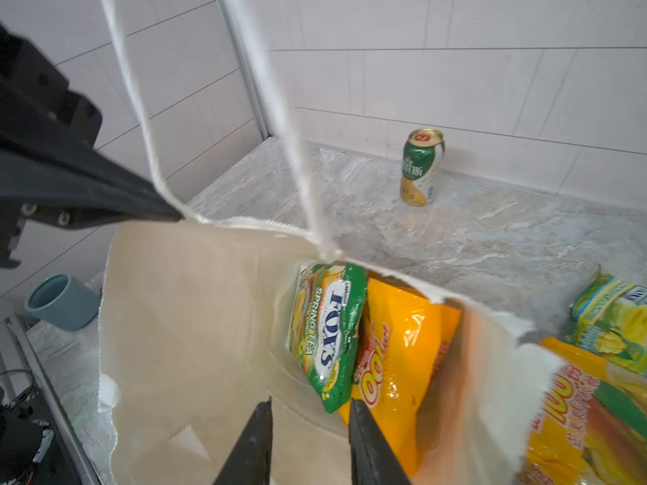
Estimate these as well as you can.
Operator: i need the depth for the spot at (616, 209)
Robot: 18.2 inches
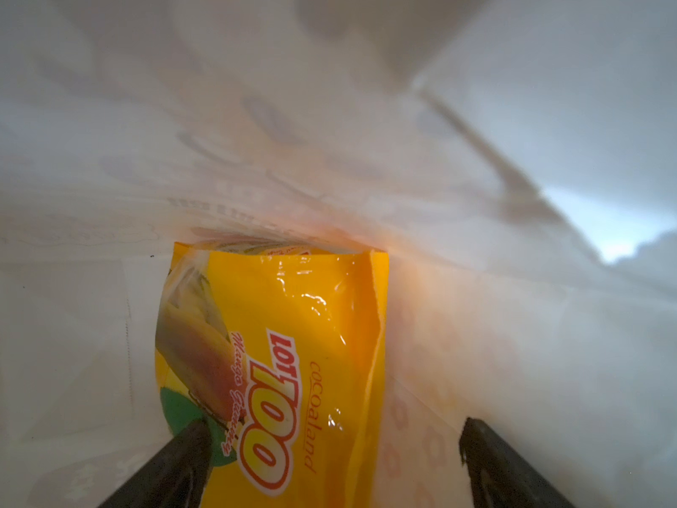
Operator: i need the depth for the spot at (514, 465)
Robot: 2.7 inches
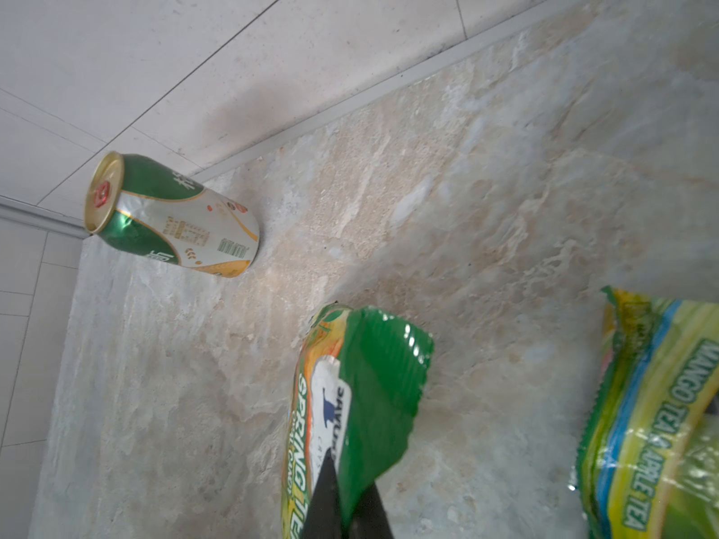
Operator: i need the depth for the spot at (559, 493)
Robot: 5.3 inches
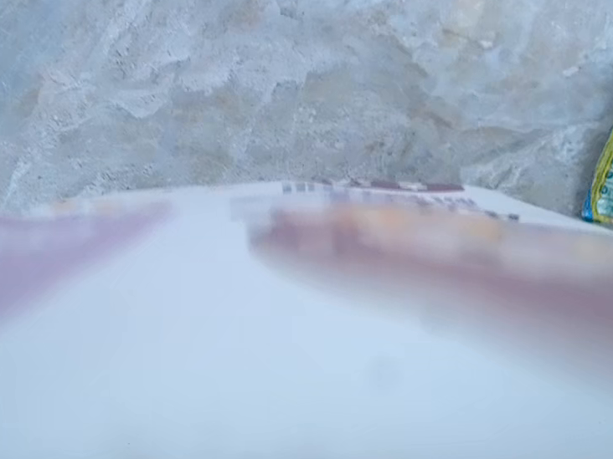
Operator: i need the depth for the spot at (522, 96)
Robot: 14.3 inches
